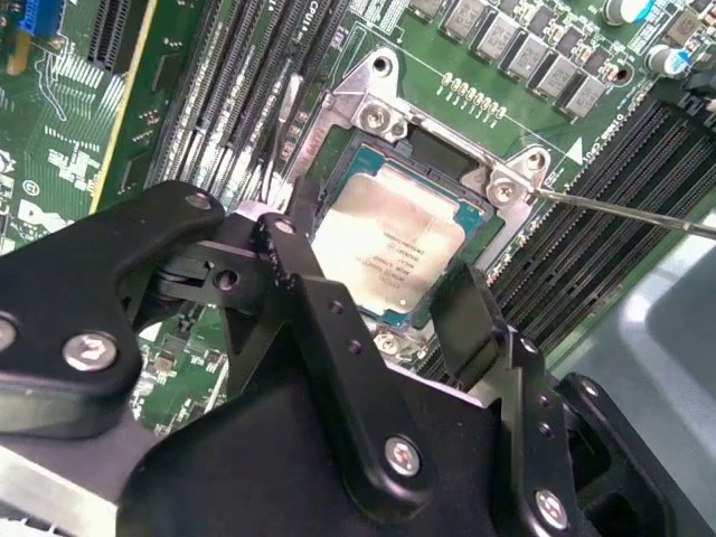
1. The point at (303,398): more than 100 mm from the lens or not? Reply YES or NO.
NO
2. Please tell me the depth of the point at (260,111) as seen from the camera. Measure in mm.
132 mm
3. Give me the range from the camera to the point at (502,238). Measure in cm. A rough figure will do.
15 cm
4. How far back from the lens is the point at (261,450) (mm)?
61 mm
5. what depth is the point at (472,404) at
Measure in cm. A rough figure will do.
9 cm
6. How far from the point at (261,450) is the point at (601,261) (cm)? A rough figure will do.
14 cm
